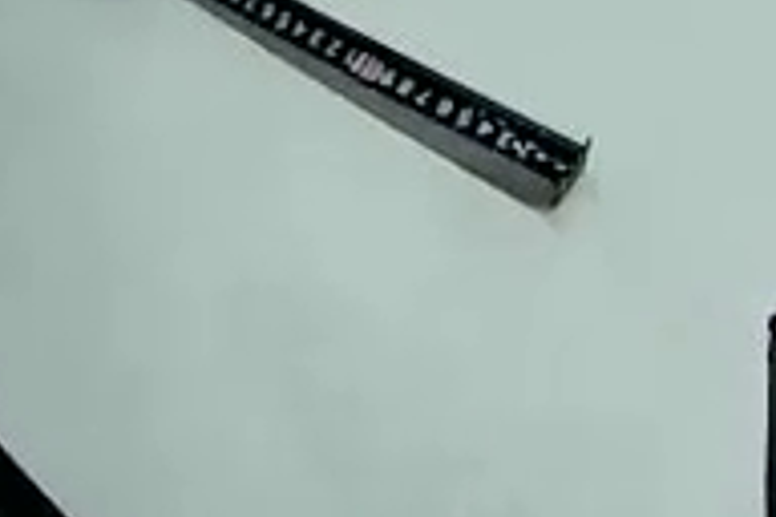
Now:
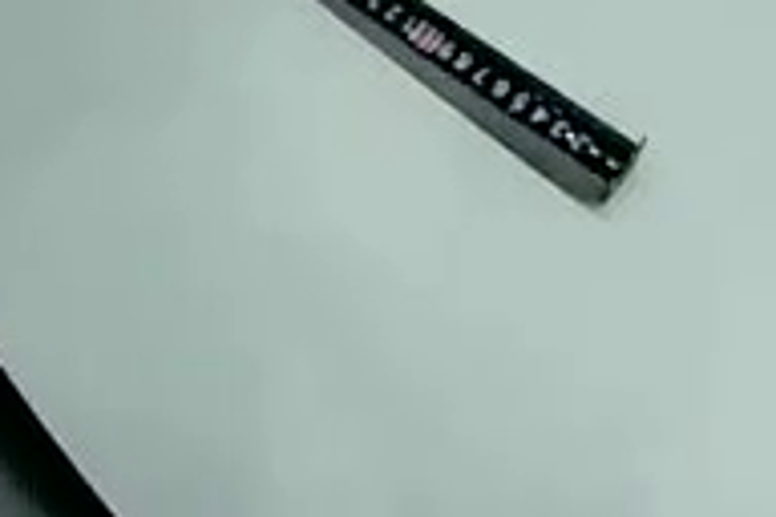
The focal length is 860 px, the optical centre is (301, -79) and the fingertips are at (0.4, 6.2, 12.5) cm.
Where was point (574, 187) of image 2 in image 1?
[525, 194]
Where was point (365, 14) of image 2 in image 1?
[307, 51]
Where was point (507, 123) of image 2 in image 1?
[454, 140]
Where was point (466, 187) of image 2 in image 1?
[418, 207]
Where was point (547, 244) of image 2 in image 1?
[501, 257]
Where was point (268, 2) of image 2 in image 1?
[211, 49]
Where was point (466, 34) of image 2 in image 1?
[406, 60]
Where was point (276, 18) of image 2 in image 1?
[220, 63]
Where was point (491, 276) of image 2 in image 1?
[451, 290]
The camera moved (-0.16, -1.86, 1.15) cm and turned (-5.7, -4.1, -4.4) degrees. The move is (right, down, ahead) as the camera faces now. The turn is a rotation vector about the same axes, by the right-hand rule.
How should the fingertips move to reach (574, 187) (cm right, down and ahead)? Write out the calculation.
Same point in image 1: (525, 194)
Lens distortion: significant, but it mostly cancels in the depth
Corrected for the turn = (525, 194) rotated by (5.7, 4.1, 4.4) degrees = (567, 125)
Disparity in y = 125 − 187 = -62 px
Pixels from centre = 125 − (-79) = 204 px
Depth = (focal length × move down − pixels from centre × move ahead) ÷ disparity = (860 × (-1.86) − 204 × 1.15) ÷ (-62) = (-1599.6 − 234.6) ÷ (-62) = -1834.2 ÷ (-62) = 29.6 cm
Right of the camera ≈ 10.1 cm
Down from the camera ≈ 9.9 cm
Offset = (right, down, depth) − fingertips = (10.1, 9.9, 29.6) − (0.4, 6.2, 12.5) = (9.7, 3.7, 17.1) cm
Between the fingers? no
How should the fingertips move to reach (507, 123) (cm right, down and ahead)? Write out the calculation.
Same point in image 1: (454, 140)
Lens distortion: small
Corrected for the turn = (454, 140) rotated by (5.7, 4.1, 4.4) degrees = (500, 67)
Disparity in y = 67 − 123 = -56 px
Pixels from centre = 67 − (-79) = 146 px
Depth = (focal length × move down − pixels from centre × move ahead) ÷ disparity = (860 × (-1.86) − 146 × 1.15) ÷ (-56) = (-1599.6 − 167.9) ÷ (-56) = -1767.5 ÷ (-56) = 31.6 cm
Right of the camera ≈ 7.9 cm
Down from the camera ≈ 7.7 cm
Offset = (right, down, depth) − fingertips = (7.9, 7.7, 31.6) − (0.4, 6.2, 12.5) = (7.5, 1.5, 19.1) cm
Between the fingers? no
